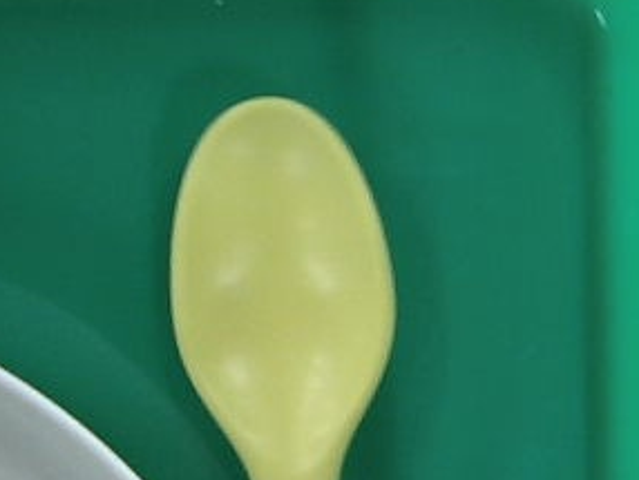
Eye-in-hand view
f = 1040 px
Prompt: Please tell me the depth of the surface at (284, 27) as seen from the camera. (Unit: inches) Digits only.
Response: 6.5

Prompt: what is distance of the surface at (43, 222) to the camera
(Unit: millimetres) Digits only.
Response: 165

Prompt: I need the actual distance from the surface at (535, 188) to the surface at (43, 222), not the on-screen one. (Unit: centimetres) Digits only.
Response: 7.9

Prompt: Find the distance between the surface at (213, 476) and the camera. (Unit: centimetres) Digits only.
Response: 17.2

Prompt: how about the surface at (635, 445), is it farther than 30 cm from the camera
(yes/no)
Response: no

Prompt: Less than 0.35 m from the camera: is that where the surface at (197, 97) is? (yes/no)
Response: yes

